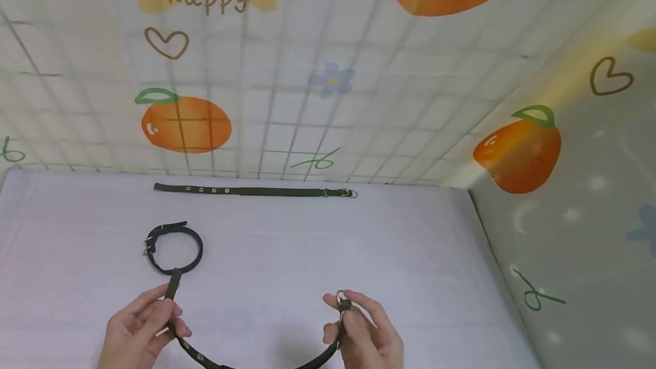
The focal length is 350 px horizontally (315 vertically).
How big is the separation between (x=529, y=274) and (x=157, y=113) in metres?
0.700

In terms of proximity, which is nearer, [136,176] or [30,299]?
[30,299]

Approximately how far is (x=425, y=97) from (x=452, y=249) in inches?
13.86

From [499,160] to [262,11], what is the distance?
0.544 metres

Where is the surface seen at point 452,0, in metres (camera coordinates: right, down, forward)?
(0.137, -0.233, 0.453)

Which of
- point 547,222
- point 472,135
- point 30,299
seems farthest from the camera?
point 472,135

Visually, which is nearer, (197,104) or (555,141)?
(197,104)

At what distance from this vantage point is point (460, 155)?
2.500 ft

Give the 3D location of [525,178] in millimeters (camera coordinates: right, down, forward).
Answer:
(341, -10, 707)

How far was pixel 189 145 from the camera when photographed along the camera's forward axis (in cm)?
63.6

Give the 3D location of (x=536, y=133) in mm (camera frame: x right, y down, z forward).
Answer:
(341, -92, 677)

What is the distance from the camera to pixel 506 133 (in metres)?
0.709

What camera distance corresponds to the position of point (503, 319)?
0.688 meters

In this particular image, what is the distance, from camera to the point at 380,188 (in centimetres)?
81.9

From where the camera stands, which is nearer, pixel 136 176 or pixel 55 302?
pixel 55 302

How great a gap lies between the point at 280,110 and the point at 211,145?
0.166 metres

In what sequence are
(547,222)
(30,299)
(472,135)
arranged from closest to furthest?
(30,299)
(547,222)
(472,135)

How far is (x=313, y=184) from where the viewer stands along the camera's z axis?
77.9 centimetres

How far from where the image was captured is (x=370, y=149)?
0.711 metres

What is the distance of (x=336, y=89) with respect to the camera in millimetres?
548

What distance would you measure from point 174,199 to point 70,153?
234mm

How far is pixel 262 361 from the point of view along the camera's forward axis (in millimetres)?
527

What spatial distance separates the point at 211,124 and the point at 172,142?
3.79 inches
